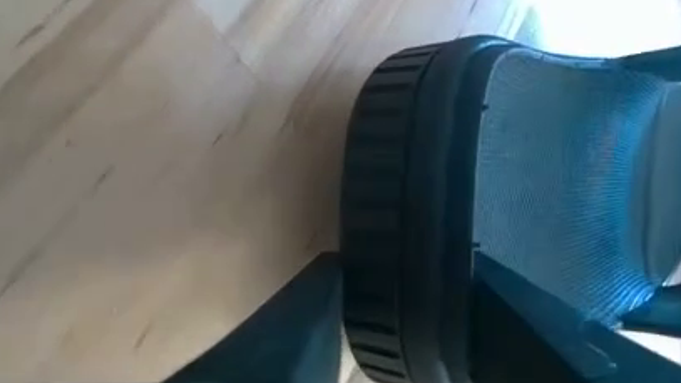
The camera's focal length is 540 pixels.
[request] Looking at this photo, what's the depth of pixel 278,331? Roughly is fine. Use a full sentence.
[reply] Pixel 278,331 has a depth from the camera of 7 cm.
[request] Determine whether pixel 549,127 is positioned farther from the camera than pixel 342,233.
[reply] yes
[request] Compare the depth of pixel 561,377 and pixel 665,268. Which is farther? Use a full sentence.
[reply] Between pixel 561,377 and pixel 665,268, the more distant from the lens is pixel 665,268.
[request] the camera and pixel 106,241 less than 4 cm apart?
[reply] no
